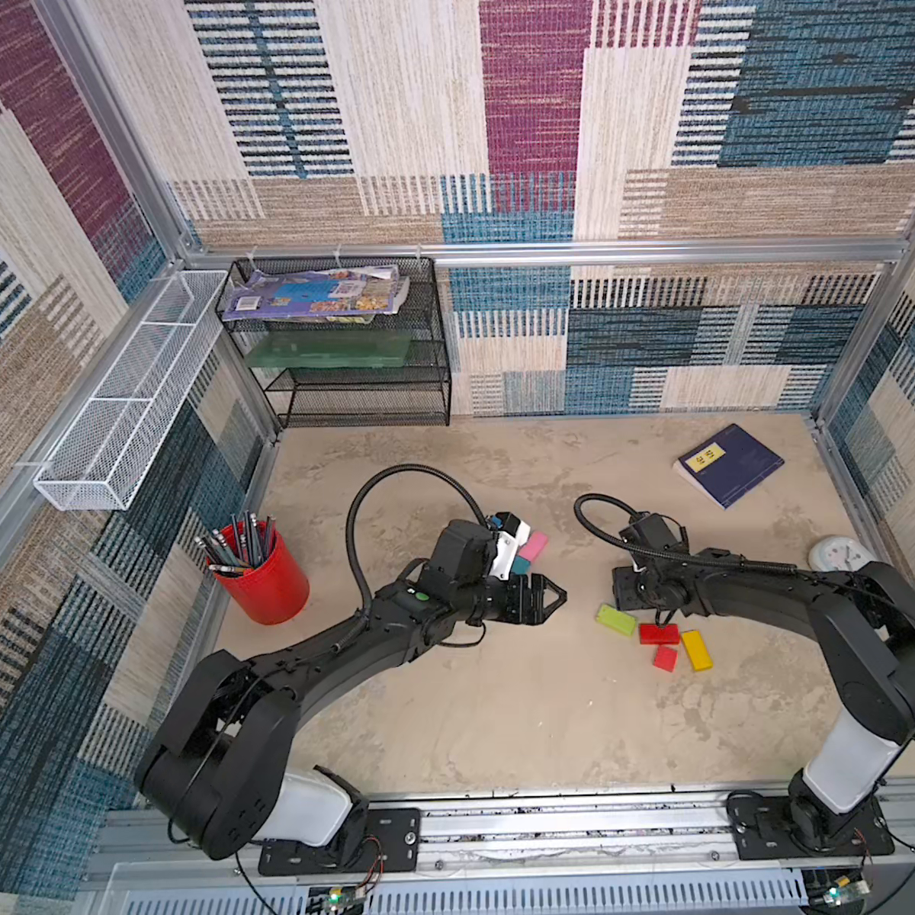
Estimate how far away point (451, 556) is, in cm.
67.7
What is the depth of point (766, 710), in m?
0.86
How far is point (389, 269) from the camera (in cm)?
93.2
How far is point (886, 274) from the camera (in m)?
1.01
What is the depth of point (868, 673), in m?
0.48
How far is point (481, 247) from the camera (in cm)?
97.2
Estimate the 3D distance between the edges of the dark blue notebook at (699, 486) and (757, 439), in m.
0.18
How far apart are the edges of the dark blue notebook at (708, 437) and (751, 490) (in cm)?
13.3
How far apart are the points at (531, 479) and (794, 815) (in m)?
0.68
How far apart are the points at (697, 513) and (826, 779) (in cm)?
53.6
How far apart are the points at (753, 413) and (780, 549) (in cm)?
36.2
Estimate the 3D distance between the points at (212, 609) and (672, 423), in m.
0.96
